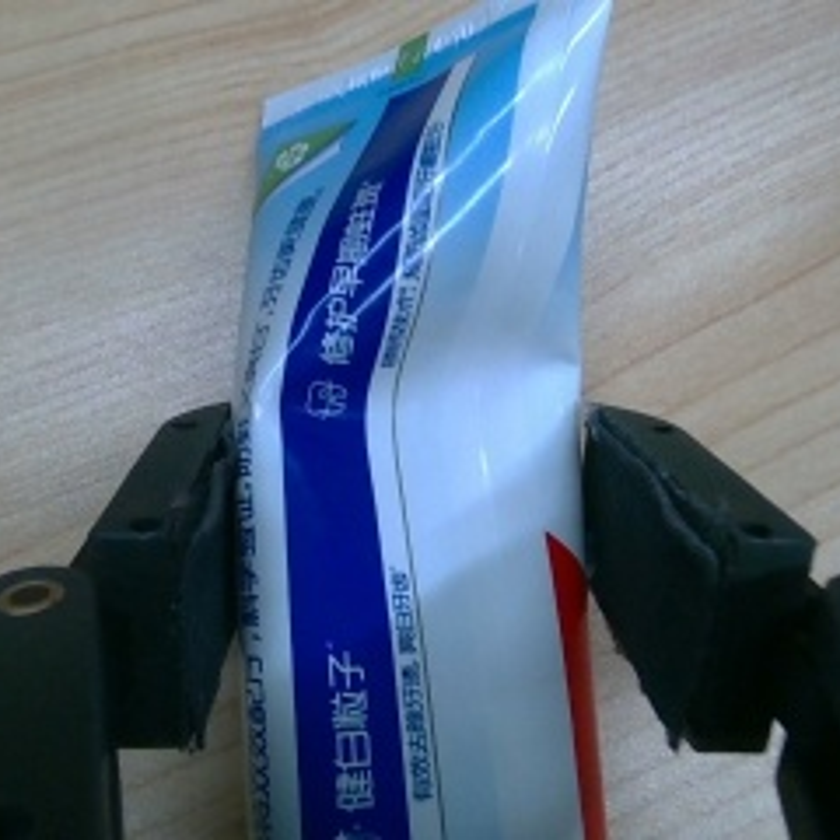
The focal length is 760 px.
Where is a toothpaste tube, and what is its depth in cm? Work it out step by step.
Location: (407, 376)
Edge pixels: (236, 418), (575, 421)
Span in pixels = √((575 - 236)² + (421 - 418)²) = 339 px
Real span ≈ 3.8 cm
Distance from the camera = focal length · real span / span in pixels = 760 · 3.8 / 339 = 8.5 cm
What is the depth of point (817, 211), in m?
0.12
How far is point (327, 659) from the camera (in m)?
0.08
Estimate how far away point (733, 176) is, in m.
0.13
